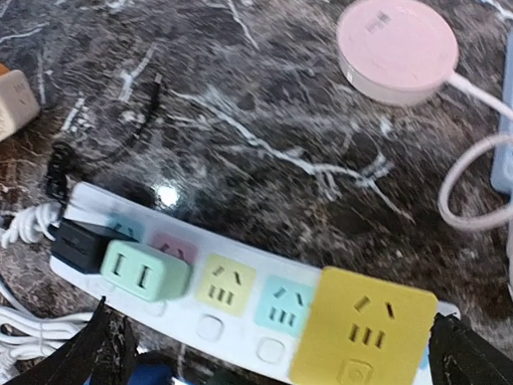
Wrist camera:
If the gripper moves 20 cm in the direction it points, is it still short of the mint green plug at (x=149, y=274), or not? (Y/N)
N.
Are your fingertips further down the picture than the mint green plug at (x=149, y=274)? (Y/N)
Y.
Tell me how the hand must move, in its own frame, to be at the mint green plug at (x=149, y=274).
It's 75 mm left, 37 mm down and 65 mm forward.
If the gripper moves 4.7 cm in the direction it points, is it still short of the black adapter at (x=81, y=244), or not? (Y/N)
Y.
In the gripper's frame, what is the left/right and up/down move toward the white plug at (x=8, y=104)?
Aligning the claw with the white plug at (x=8, y=104) in the gripper's frame takes 260 mm left and 36 mm up.
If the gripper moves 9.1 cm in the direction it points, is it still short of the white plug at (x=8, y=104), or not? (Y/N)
Y.
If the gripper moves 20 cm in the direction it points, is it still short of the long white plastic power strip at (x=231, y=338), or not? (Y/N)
N.
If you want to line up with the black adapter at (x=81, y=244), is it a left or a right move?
The answer is left.
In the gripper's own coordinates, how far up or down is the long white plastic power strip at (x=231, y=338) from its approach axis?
Go 96 mm down.
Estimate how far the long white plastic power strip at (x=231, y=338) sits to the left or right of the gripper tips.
Looks like 36 mm left.
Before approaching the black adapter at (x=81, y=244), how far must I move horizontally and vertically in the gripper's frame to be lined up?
In the tool frame, pointing the fingers straight at the black adapter at (x=81, y=244) calls for a shift of 121 mm left and 27 mm down.
